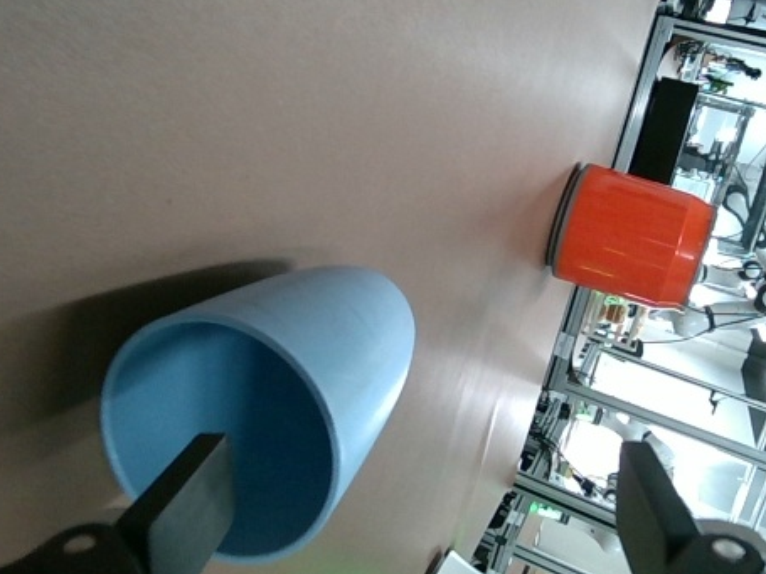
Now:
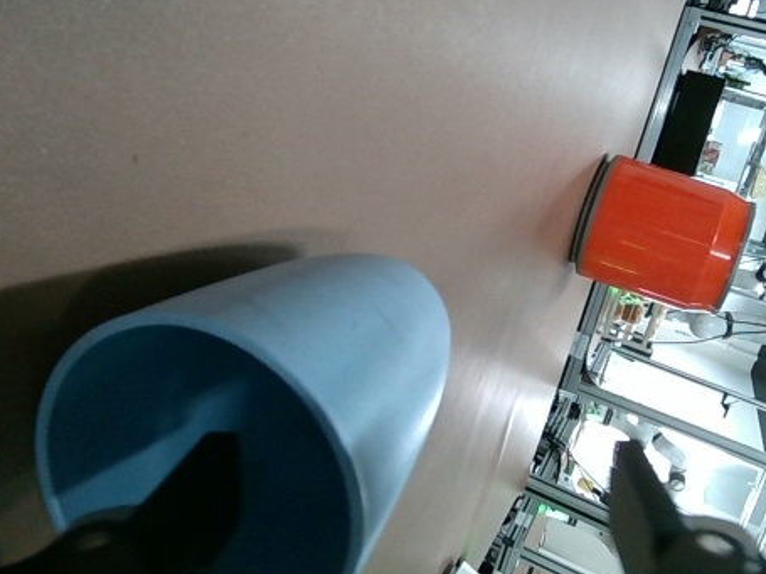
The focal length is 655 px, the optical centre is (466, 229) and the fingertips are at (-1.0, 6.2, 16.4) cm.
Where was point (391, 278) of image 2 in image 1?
[365, 285]
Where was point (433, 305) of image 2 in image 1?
[399, 306]
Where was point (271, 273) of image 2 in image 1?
[271, 283]
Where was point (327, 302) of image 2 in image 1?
[315, 305]
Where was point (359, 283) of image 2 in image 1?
[339, 290]
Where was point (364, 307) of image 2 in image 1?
[344, 308]
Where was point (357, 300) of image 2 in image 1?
[338, 303]
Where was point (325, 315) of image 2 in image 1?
[312, 315]
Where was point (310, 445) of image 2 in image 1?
[302, 419]
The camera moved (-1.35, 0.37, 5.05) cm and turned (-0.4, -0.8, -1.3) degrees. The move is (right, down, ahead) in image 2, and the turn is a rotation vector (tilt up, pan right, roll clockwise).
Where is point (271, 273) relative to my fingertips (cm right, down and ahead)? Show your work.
Same point in image 1: (271, 283)
Lens distortion: small
With the camera's turn undone = (271, 283) rotated by (0.4, 0.8, 1.3) degrees = (280, 274)
Disparity in x = 280 - 271 = 9 px, too small to triangulate
Depth ≈ 16.9 cm
Right of the camera = (x - centre x) · depth / focal length = (271 - 466) · 16.9 / 655 = -5.0 cm
Down from the camera = (y - centre y) · depth / focal length = (273 - 229) · 16.9 / 655 = 1.1 cm
From the fingertips = (right, down, depth) - fingertips = (-5.0, 1.1, 16.9) - (-1.0, 6.2, 16.4) = (-4.0, -5.1, 0.5) cm
Is that point where the fingertips would close? no
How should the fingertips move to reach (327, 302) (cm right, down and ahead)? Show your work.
Same point in image 1: (315, 305)
Lens distortion: small
With the camera's turn undone = (315, 305) rotated by (0.4, 0.8, 1.3) degrees = (323, 297)
Disparity in y = 297 - 302 = -5 px, too small to triangulate
Depth ≈ 16.0 cm
Right of the camera = (x - centre x) · depth / focal length = (327 - 466) · 16.0 / 655 = -3.4 cm
Down from the camera = (y - centre y) · depth / focal length = (302 - 229) · 16.0 / 655 = 1.8 cm
From the fingertips = (right, down, depth) - fingertips = (-3.4, 1.8, 16.0) - (-1.0, 6.2, 16.4) = (-2.4, -4.4, -0.4) cm
Is that point where the fingertips would close? no
